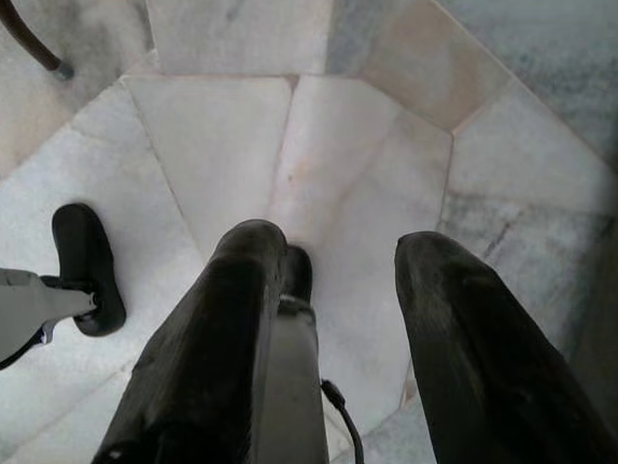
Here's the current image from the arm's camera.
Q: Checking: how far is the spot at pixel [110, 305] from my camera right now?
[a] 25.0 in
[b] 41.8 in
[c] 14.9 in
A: a
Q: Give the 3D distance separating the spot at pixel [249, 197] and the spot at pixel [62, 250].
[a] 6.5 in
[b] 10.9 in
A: b
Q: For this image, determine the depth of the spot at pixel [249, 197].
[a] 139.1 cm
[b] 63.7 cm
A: b
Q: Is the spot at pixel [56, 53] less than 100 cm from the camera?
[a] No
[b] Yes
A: b
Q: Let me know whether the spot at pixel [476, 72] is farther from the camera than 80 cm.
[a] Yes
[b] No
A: b
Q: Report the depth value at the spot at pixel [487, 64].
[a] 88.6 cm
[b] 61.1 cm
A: b
